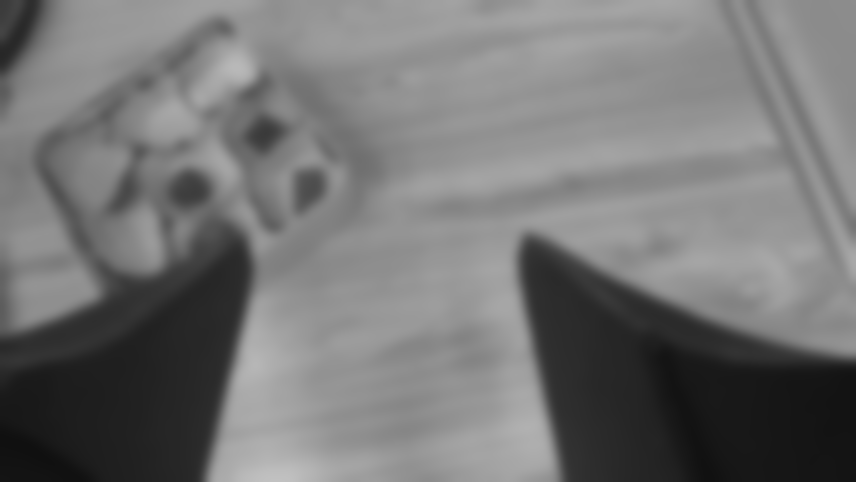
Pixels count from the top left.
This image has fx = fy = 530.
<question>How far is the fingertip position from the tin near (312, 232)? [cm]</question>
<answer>The gap is 21.7 cm.</answer>
